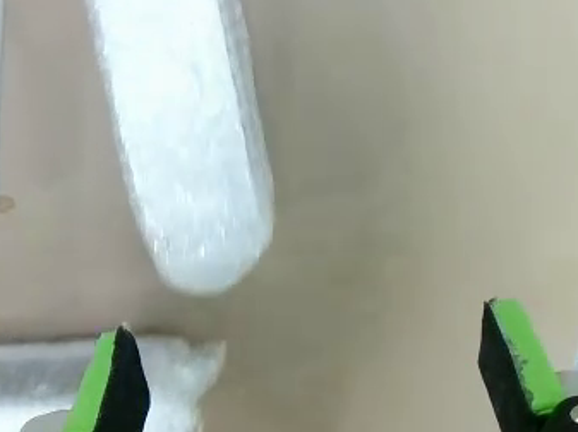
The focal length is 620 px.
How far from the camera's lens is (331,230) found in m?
0.332

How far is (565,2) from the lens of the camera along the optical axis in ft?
0.959

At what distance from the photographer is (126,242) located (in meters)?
0.332

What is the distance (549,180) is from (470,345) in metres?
0.109

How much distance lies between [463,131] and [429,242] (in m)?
0.064

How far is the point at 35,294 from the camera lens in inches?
13.49

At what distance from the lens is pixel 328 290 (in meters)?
0.344

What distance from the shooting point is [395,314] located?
0.351 m

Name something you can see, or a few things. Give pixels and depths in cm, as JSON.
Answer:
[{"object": "wrapped clock", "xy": [179, 71], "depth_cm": 22.4}]

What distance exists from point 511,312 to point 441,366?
248mm

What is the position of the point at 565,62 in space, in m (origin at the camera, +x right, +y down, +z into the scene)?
(0.149, -0.079, 0.303)

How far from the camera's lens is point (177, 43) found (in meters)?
0.221

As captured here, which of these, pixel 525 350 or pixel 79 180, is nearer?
pixel 525 350

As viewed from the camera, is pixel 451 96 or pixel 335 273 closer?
pixel 451 96

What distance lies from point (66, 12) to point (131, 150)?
0.108 m

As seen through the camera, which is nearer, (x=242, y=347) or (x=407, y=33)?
(x=407, y=33)

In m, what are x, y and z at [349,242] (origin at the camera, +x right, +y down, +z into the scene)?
(0.032, 0.015, 0.334)

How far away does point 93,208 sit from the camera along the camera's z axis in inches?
12.80
